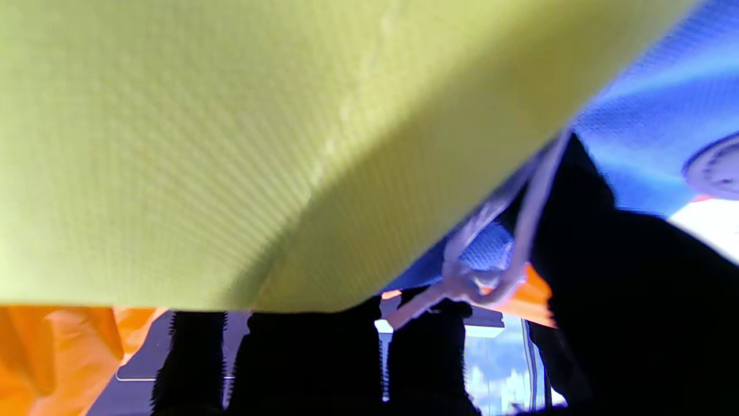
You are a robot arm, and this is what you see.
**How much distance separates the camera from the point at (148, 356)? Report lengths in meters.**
roughly 0.461 m

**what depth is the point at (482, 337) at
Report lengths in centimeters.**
roughly 85.8 cm

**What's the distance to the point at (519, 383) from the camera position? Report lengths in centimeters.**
roughly 90.0 cm

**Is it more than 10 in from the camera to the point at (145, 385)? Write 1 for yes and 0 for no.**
1

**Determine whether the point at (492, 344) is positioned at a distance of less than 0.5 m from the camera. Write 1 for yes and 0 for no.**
0

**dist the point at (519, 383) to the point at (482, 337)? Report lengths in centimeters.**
roughly 20.2 cm

